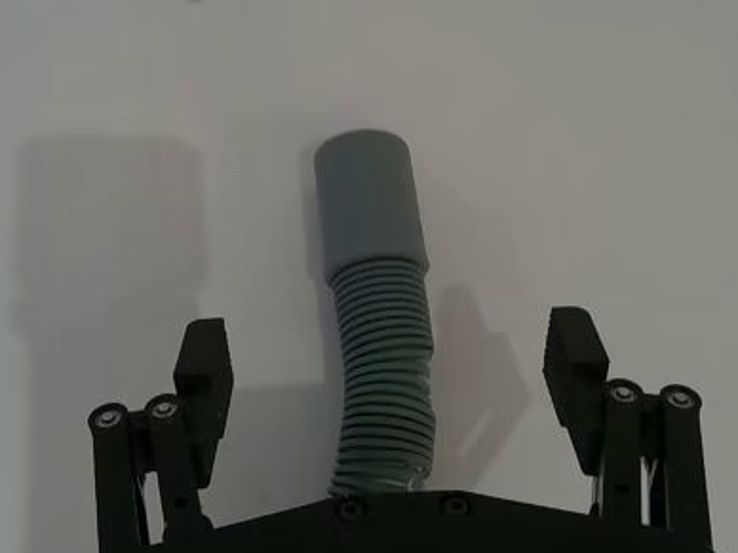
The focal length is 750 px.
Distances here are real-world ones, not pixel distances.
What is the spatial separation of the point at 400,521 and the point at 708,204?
0.15 meters

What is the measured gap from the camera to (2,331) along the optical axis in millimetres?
194

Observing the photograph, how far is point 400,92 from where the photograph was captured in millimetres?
227

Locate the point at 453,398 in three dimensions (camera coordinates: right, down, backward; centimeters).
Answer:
(2.1, 3.0, -19.0)

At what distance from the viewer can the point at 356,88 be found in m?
0.23

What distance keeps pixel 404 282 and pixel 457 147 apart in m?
0.06

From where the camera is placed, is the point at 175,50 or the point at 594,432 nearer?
the point at 594,432

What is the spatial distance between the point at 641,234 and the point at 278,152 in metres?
0.11

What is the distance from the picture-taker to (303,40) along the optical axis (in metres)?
0.23

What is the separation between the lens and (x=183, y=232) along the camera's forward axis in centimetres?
20.9

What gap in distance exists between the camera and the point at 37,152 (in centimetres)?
21.2

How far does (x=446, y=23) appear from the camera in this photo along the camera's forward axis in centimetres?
23.7

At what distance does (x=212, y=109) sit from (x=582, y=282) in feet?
0.39

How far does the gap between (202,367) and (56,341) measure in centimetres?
5.6

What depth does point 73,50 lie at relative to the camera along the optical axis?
8.78 inches

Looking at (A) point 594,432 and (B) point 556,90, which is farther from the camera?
(B) point 556,90

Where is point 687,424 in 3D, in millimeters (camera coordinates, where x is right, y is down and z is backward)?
(62, 29, -146)

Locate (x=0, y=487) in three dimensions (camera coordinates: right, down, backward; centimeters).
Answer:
(-8.8, 5.0, -17.9)

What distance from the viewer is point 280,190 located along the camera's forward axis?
0.21 metres

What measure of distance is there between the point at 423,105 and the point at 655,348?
0.10 meters
